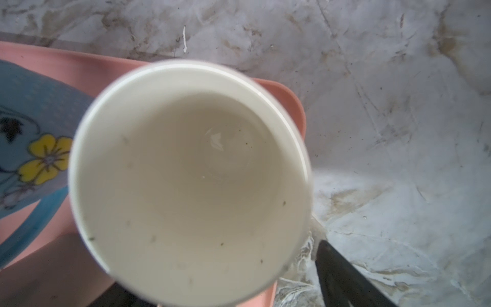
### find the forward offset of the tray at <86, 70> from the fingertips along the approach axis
The approach depth from the fingertips to the tray at <86, 70> is about 10.2 centimetres.

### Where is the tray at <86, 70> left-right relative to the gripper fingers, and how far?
The left/right displacement of the tray at <86, 70> relative to the tool tip is 13.2 centimetres left.

